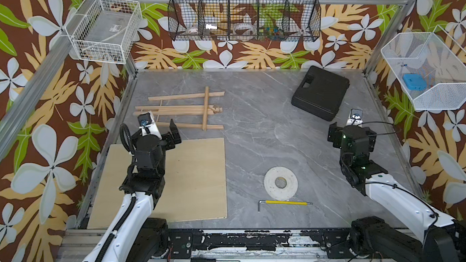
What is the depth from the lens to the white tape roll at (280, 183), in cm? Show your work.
Edges: (268, 195), (292, 171)
Actual size ~ 12.3 cm
Size in the image = sqrt((292 - 268)**2 + (195 - 171)**2) = 34 px
Focal length ~ 250 px
Depth = focal length * actual size / size in the image = 250 * 12.3 / 34 = 90.4 cm
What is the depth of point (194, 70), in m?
1.27
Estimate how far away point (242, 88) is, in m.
1.17
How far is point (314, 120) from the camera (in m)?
1.06
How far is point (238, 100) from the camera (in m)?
1.12
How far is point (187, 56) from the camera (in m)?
1.21
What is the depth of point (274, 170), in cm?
90.5
